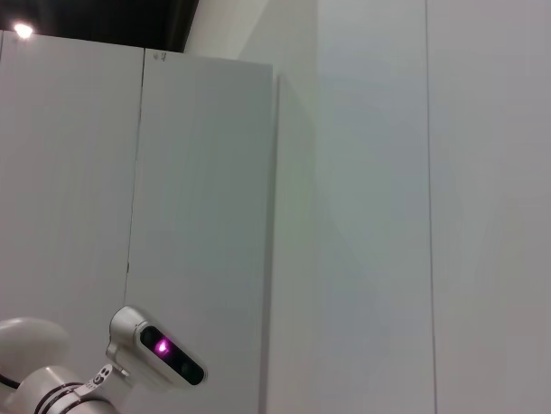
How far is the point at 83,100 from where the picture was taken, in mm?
I'd say 1430 millimetres.

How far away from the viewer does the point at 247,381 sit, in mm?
About 1397 millimetres from the camera.

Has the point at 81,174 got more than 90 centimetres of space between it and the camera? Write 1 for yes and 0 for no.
1

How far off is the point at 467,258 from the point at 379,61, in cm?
Somewhere around 36.9 centimetres.

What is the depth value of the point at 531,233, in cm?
About 53.2 centimetres from the camera.

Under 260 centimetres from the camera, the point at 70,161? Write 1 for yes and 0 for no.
1

